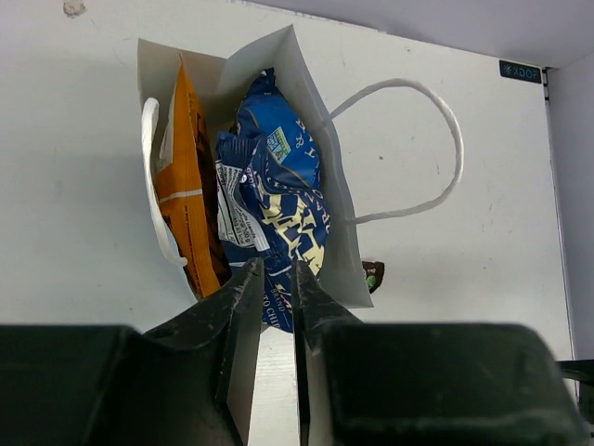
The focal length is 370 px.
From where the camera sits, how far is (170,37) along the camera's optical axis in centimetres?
49.7

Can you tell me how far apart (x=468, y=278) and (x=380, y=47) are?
41.6 cm

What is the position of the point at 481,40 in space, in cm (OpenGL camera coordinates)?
(34.2, 33.2, -64.4)

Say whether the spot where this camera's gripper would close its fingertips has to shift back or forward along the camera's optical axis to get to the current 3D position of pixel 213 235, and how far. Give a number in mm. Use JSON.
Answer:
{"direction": "forward", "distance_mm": 96}

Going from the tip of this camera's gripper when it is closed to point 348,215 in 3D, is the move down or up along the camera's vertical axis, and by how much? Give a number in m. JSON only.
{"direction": "up", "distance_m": 0.025}

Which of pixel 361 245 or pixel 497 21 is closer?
pixel 361 245

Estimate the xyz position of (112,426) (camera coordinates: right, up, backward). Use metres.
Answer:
(-0.016, -0.019, -0.033)

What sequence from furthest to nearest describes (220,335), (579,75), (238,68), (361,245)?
(579,75) → (361,245) → (238,68) → (220,335)

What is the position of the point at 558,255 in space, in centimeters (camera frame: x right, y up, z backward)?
(51.3, -5.4, -68.9)

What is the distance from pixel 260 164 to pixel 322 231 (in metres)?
0.055

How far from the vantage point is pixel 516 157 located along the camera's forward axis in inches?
26.77

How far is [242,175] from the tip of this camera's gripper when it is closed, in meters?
0.079

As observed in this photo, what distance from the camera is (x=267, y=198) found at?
0.205 meters

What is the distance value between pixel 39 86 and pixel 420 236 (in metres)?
0.573

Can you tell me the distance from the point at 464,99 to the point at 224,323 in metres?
0.707

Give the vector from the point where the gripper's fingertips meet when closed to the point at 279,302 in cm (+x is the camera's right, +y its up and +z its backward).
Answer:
(0.0, -2.6, -5.7)

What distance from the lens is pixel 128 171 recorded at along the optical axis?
0.463m

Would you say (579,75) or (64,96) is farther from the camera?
(579,75)

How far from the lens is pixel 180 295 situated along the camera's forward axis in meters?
0.468

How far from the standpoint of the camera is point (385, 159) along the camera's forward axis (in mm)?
587

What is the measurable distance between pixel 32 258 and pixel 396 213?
497mm

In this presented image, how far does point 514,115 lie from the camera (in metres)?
0.691

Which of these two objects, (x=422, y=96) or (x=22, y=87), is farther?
(x=422, y=96)

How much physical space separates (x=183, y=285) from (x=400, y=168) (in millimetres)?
382

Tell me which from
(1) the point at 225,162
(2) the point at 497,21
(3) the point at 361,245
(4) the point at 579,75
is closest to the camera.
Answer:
(1) the point at 225,162

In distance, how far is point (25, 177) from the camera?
1.397 ft

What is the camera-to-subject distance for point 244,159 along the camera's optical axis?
21.4 cm
